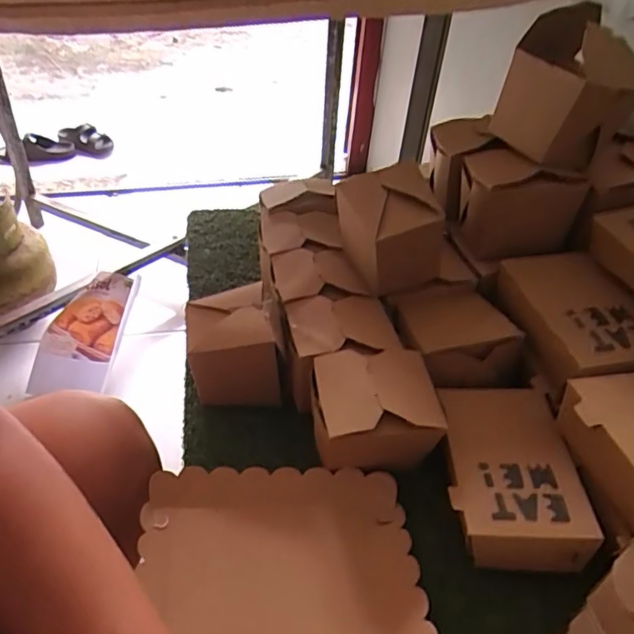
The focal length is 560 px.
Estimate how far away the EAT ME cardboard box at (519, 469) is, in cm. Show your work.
Edges: (474, 389), (547, 571)
Physical size ≈ 16.1 cm
Size in pixels = sqrt((547 - 474)^2 + (571 - 389)^2) = 196 px
Distance from the camera = focal length * physical size / size in pixels = 560 * 16.1 / 196 = 46.0 cm
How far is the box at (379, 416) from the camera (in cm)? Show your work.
Edges: (312, 417), (446, 418)
Physical size ≈ 11.6 cm
Size in pixels = sqrt((446 - 312)^2 + (418 - 417)^2) = 134 px
Distance from the camera = focal length * physical size / size in pixels = 560 * 11.6 / 134 = 48.5 cm
